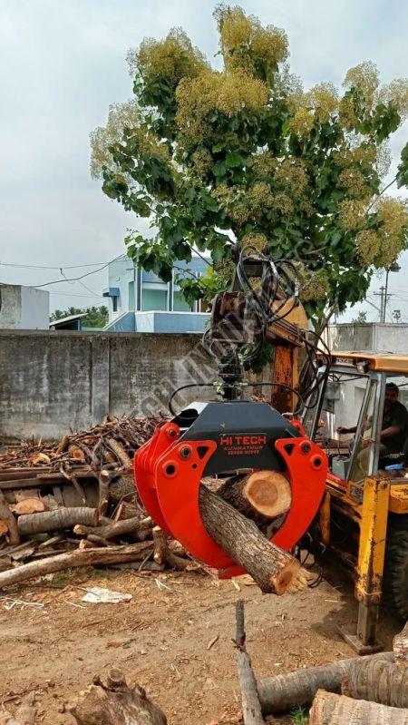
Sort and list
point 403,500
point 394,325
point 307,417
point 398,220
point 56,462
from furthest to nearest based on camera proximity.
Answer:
point 394,325, point 398,220, point 56,462, point 307,417, point 403,500

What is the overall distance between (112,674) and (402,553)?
2.40m

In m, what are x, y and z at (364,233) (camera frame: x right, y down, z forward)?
(2.44, -1.96, 8.42)

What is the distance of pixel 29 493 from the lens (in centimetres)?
640

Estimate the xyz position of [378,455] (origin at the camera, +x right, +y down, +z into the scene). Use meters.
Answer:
(1.37, 0.73, 4.35)

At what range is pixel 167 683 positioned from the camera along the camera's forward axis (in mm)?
3867

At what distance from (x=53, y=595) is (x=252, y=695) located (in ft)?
8.63

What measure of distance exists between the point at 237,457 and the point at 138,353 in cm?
729

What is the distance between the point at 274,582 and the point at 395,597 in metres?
1.78

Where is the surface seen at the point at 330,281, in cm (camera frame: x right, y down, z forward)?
(206, -131, 900)

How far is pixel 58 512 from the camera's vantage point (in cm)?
606

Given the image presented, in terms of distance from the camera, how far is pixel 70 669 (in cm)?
406

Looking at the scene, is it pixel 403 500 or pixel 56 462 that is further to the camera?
pixel 56 462

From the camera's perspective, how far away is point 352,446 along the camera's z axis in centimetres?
469

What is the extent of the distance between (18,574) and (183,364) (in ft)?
19.6

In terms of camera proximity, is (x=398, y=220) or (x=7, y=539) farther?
(x=398, y=220)

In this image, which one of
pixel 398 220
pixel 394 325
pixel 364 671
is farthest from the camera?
pixel 394 325

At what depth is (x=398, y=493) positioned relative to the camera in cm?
429

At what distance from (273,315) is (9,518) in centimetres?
377

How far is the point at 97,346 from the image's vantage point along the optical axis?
10.2 meters

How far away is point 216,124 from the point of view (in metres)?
8.59

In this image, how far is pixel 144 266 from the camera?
31.4 ft

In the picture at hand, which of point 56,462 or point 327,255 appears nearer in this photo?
point 56,462
